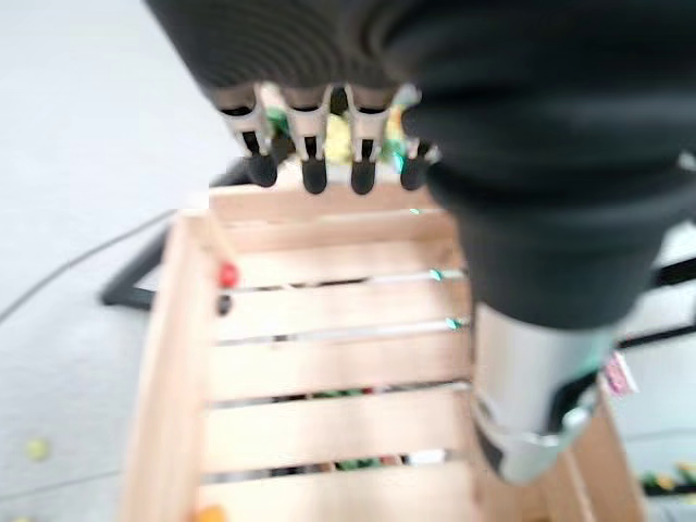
Let me know the depth of the surface at (x=436, y=182).
=> 8.7 cm
Let me know the depth of the surface at (x=297, y=138).
=> 14.6 cm
Let me know the depth of the surface at (x=406, y=59).
=> 6.3 cm
Let me know the depth of the surface at (x=357, y=257).
=> 45.4 cm
Let me know the depth of the surface at (x=446, y=111).
=> 6.6 cm
